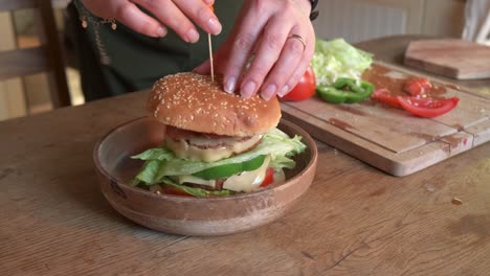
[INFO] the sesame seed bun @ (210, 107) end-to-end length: 11.1cm
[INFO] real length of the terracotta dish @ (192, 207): 16.3cm
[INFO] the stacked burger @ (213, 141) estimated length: 14.3cm
